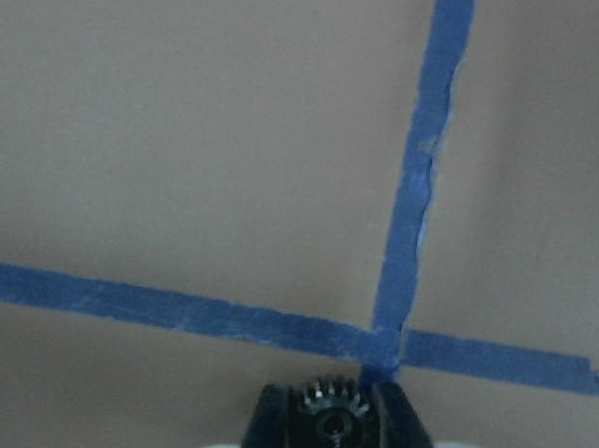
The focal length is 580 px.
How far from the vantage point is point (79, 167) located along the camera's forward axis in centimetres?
14.4

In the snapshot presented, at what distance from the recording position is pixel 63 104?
14.2cm

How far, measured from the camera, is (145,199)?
0.15 meters

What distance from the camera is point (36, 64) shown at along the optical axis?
0.14 m

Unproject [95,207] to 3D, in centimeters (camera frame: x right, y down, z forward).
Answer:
(-5.1, -0.4, 14.5)

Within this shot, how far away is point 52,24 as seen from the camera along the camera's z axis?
139 mm

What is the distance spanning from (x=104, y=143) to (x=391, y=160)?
0.07m

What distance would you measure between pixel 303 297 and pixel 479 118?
64 mm

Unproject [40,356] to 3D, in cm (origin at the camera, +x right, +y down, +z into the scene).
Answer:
(-6.7, 3.4, 14.9)

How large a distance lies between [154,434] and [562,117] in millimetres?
134

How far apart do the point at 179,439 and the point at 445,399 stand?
0.233ft

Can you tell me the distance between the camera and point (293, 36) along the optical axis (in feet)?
0.47

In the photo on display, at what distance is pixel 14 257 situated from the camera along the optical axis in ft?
0.48

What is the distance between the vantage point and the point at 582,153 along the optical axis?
15.1 cm

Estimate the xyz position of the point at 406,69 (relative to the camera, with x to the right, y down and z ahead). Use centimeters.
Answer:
(2.7, -3.9, 14.6)

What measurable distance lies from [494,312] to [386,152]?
0.05 m

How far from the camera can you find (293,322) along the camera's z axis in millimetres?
152

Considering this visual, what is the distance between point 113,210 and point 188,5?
54 millimetres
